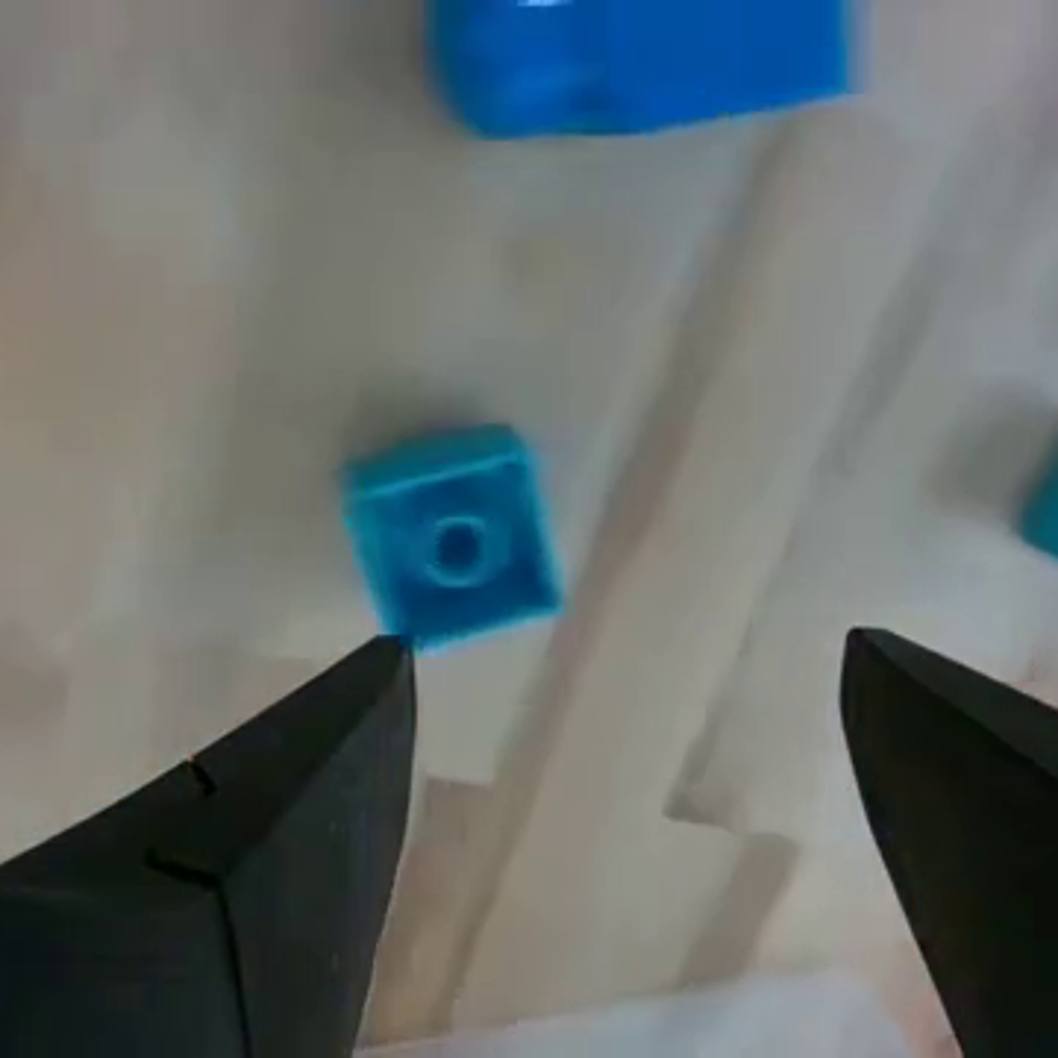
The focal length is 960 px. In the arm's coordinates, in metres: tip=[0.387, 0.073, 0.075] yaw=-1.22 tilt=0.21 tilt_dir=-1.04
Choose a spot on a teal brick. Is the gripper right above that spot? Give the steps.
Teal brick: pixel (456, 539)
Where the gripper would land: (550, 517)
Error right in the image ~ -0.016 m
Error up in the image ~ -0.004 m
Image right, in the arm's axes = (cos(yaw), sin(yaw)) = (cos(-1.22), sin(-1.22)) = (0.344, -0.939)
Image up, in the arm's axes = (-sin(yaw), cos(yaw)) = (0.939, 0.344)
Move = error right * image right + error up * image up = -0.016 * (0.344, -0.939) + (-0.004) * (0.939, 0.344) = (-0.009, 0.014) m
New position = tip + move = (0.387, 0.073) + (-0.009, 0.014) = (0.378, 0.087) m
Length of the move = sqrt((-0.009)**2 + 0.014**2) = 0.017 m
Lined up (within 0.02 m)? 0.017 < 0.02, so yes
